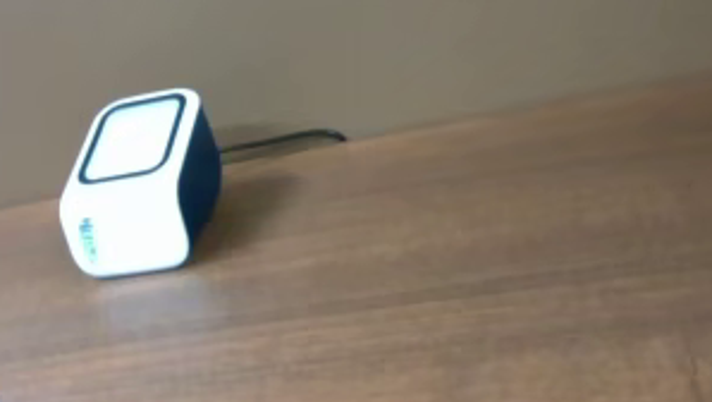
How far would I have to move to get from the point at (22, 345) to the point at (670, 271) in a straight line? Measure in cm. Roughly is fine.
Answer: 39
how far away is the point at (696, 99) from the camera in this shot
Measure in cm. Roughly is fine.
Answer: 55
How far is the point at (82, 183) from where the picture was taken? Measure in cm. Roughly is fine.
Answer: 54
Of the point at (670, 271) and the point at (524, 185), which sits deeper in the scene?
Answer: point at (524, 185)
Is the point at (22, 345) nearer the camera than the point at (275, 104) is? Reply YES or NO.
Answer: YES
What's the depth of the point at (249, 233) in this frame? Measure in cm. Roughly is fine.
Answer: 55
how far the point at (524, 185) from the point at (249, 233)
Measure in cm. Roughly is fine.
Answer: 19
